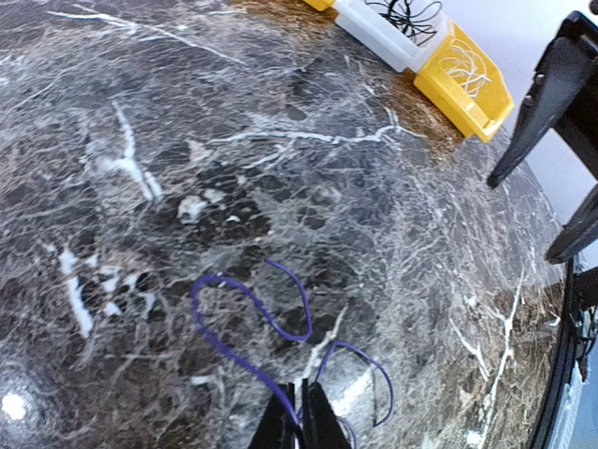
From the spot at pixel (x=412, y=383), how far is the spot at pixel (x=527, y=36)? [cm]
68.1 cm

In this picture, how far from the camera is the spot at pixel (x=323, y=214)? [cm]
19.4 cm

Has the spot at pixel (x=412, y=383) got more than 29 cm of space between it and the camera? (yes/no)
No

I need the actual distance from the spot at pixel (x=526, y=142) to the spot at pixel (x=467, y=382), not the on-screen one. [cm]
17.7 cm

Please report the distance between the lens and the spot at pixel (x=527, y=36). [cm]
44.3 cm

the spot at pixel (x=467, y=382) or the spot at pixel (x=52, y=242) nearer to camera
The spot at pixel (x=52, y=242)

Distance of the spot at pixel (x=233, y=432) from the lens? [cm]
11.9 cm

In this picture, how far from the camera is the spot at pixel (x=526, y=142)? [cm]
10.8 cm

